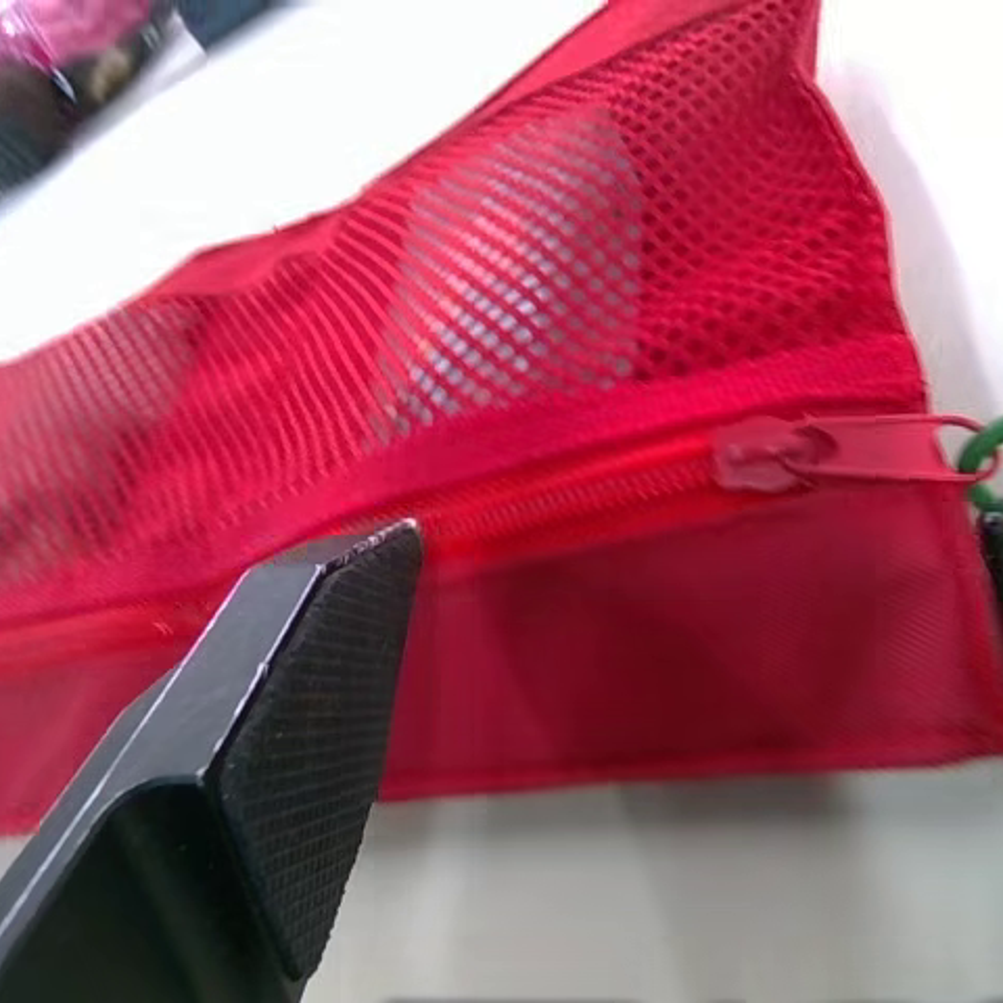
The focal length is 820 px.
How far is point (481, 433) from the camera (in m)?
0.116
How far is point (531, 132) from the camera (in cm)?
14.8
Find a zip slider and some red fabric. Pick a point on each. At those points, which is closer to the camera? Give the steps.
Zip slider: pixel (763, 454), depth ≈ 9.4 cm
Red fabric: pixel (498, 350), depth ≈ 12.5 cm
Depths: 9.4 < 12.5
Closer to the camera: zip slider
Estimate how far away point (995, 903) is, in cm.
8.2
